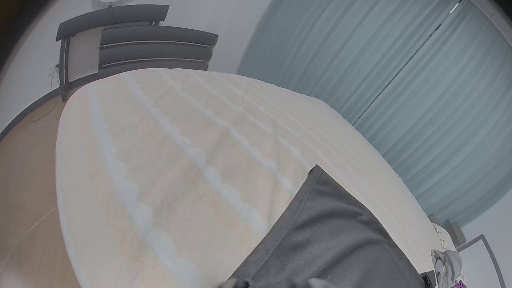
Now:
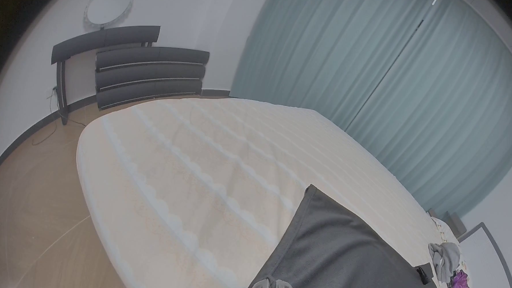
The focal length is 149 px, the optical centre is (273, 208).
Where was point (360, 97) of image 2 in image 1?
[371, 93]
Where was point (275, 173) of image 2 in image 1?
[273, 148]
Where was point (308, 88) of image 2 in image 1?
[317, 79]
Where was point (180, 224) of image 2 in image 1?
[135, 194]
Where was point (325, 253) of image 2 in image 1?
[330, 251]
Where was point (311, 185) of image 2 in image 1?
[316, 166]
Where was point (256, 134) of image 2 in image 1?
[255, 107]
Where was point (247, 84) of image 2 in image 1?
[255, 71]
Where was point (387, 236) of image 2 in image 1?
[395, 237]
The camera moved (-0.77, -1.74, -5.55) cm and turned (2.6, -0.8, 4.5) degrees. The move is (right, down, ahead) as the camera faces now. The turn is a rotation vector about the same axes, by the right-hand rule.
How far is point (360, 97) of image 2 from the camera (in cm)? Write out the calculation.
Match in image 1: (371, 93)
Lens distortion: too large to triangulate
Depth by eye ≈ 105.9 cm
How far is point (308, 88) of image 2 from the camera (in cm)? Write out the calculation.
Match in image 1: (317, 79)
Lens distortion: too large to triangulate
Depth by eye ≈ 126.3 cm
